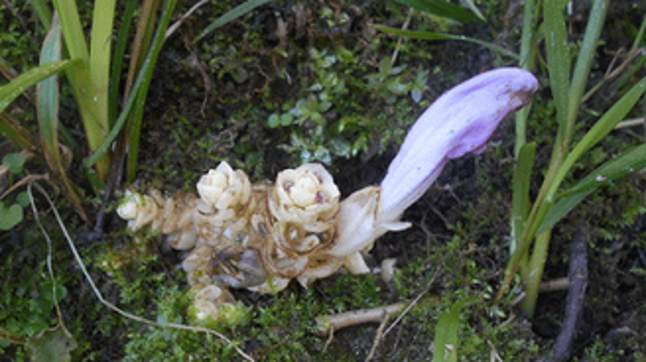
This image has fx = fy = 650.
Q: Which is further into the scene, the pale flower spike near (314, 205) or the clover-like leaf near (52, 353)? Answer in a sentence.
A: From the camera's viewpoint, the farther of the pale flower spike near (314, 205) and the clover-like leaf near (52, 353) is the clover-like leaf.
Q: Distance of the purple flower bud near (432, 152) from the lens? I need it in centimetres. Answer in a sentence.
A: The estimated depth of the purple flower bud near (432, 152) from the camera is 14.6 cm.
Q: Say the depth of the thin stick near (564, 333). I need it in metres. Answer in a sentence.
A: The estimated depth of the thin stick near (564, 333) from the camera is 0.161 m.
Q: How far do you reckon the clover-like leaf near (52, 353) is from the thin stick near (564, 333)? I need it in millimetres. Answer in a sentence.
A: The straight-line distance between the clover-like leaf near (52, 353) and the thin stick near (564, 333) is 129 mm.
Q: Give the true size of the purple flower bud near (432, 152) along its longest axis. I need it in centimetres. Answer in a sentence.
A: Tip to tip, the purple flower bud near (432, 152) measures about 5.9 cm.
